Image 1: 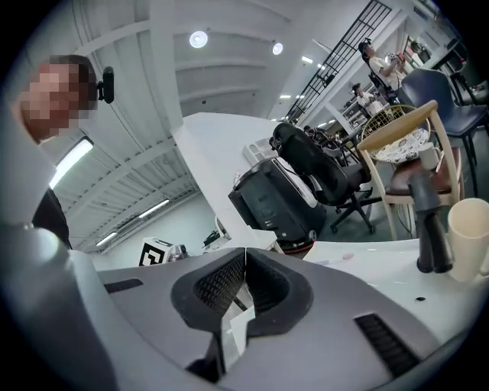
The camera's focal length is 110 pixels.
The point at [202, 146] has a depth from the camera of 2.50 m.
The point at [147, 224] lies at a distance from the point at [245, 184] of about 4.73 m.
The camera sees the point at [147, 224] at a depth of 3.66 m.
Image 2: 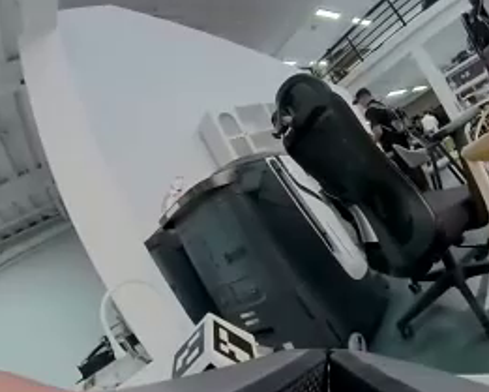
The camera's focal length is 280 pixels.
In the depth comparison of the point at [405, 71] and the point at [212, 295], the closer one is the point at [212, 295].
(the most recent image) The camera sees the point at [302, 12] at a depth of 6.32 m.
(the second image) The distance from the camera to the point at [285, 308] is 1.11 m.
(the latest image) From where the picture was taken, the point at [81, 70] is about 2.46 m away.
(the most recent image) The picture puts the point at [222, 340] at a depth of 0.25 m.
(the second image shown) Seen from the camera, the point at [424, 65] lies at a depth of 4.52 m.
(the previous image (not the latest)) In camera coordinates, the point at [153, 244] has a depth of 0.18 m.
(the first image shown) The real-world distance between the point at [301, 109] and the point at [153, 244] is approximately 7.27 m.
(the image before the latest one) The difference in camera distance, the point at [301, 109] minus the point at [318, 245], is 4.64 m.
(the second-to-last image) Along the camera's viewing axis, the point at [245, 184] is 1.33 m out.
